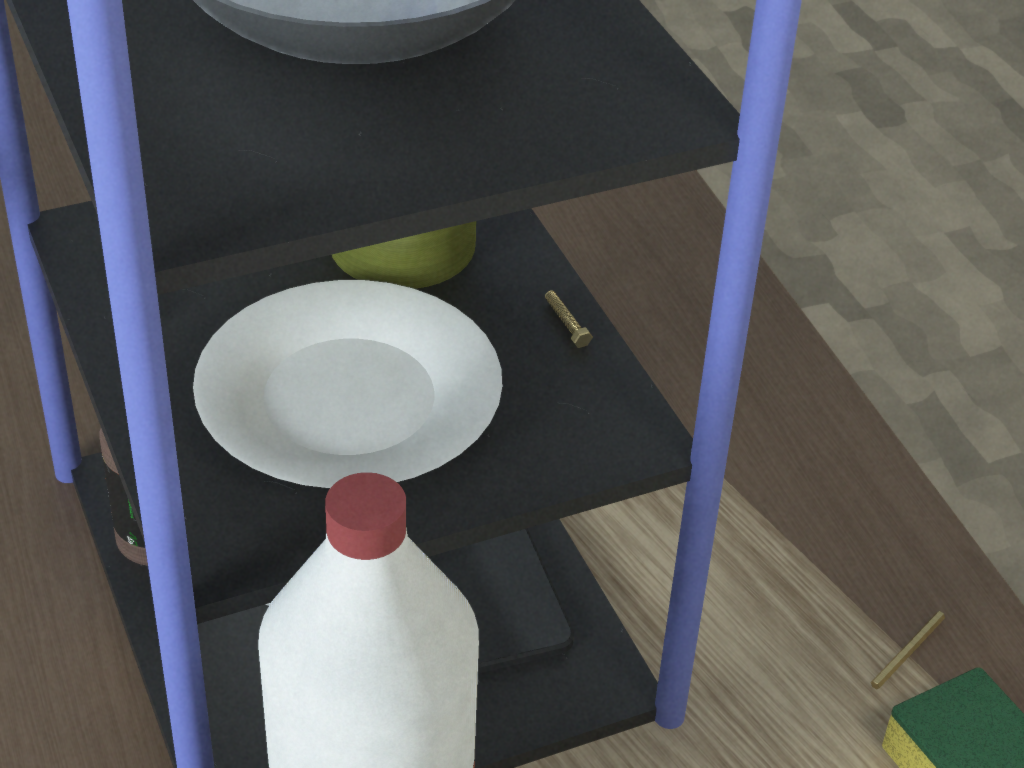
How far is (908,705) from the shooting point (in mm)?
975

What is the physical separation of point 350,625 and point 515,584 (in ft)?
1.162

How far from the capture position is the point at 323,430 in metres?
0.874

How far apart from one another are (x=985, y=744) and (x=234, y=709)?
1.291 feet

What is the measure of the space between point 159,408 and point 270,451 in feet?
0.497

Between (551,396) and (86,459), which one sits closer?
(551,396)

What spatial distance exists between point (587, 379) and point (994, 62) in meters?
1.984

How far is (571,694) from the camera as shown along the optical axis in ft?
3.290

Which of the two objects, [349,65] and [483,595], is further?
[483,595]

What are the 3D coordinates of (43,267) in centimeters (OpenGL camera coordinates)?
(-24.3, 6.0, -96.2)

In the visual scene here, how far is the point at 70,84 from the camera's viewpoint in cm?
75.7

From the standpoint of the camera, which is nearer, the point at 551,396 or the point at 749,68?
the point at 749,68

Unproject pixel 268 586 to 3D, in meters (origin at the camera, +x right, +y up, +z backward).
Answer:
(-0.106, -0.088, -0.807)

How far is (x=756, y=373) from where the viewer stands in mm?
1215

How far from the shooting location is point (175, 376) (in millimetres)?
903

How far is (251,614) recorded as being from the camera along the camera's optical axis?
1.036 metres

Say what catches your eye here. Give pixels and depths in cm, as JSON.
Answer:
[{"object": "plate", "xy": [347, 382], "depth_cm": 89.9}]

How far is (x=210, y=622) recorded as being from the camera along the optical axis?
3.380 ft
